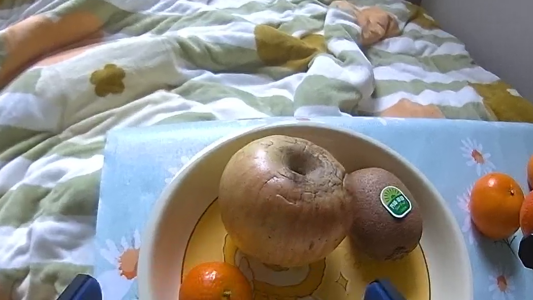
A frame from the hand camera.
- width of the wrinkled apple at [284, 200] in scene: 66mm
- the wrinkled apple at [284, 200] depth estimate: 134mm
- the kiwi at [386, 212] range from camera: 165mm
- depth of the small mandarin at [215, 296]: 139mm
